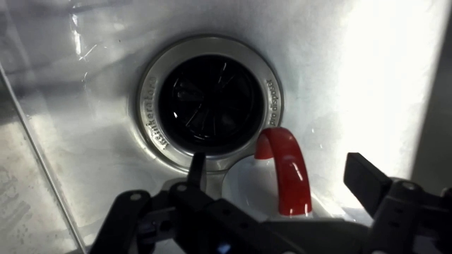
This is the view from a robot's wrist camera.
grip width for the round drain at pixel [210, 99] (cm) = 11.4
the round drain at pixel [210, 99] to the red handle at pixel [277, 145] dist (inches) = 3.7
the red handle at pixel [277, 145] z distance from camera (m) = 0.151
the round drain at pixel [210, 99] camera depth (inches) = 8.9
